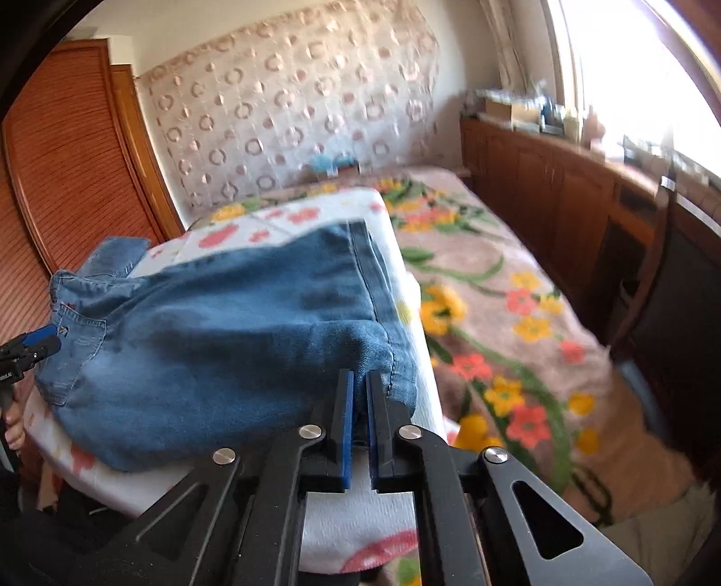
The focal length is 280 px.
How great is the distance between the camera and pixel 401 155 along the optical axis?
87.02 inches

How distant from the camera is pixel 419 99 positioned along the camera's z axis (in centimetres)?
184.8

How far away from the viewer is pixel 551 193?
112.7 centimetres

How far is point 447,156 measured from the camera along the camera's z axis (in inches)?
86.32

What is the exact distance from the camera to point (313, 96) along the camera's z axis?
1841 millimetres

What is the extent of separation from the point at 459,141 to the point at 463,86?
514mm

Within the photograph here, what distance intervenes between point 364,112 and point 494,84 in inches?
45.79

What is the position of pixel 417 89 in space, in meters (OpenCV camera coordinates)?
(0.454, -1.790, 1.791)

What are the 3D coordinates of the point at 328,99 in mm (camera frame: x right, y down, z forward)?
(-257, -1711, 1867)

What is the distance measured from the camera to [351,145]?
216.6 centimetres

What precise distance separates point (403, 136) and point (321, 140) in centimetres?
68.7

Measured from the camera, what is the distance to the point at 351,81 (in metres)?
1.755

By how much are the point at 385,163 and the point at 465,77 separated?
3.545 ft

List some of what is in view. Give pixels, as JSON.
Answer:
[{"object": "wooden wardrobe", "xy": [67, 157]}, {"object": "floral blanket", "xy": [495, 280]}]

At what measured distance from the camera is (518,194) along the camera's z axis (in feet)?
4.788
